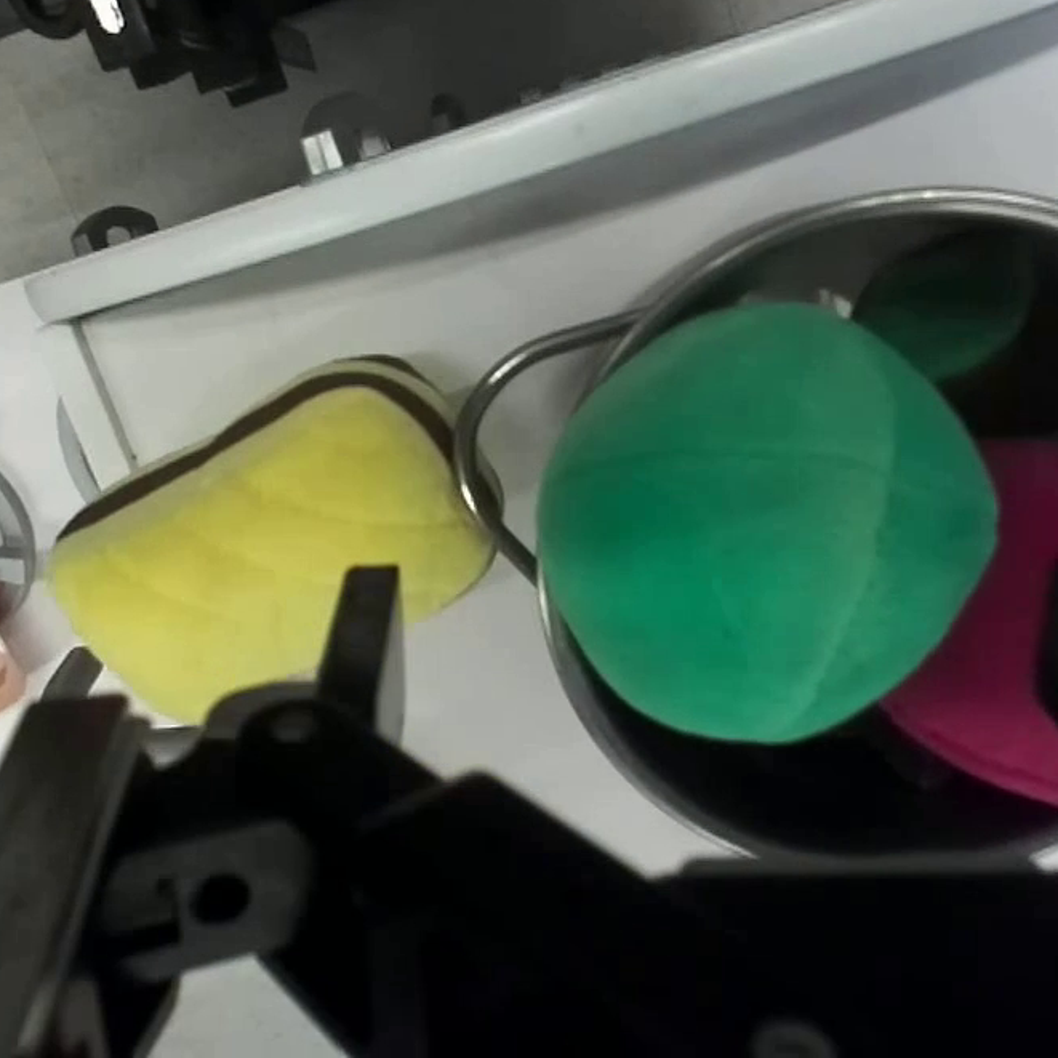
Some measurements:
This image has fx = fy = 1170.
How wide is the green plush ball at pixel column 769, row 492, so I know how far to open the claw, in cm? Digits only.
6.0
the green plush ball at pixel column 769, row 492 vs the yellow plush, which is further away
yellow plush
